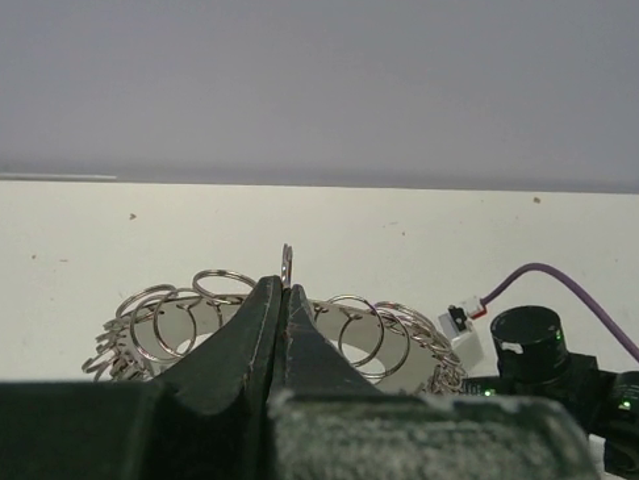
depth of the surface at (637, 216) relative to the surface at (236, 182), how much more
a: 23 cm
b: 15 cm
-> b
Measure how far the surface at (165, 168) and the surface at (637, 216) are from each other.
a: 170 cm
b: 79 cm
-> b
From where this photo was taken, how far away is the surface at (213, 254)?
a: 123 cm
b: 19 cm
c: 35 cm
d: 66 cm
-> d
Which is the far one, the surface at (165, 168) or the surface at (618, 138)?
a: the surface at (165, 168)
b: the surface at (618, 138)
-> b
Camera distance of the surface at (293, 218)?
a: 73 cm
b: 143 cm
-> a
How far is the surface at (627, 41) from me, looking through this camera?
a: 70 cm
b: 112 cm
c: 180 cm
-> a
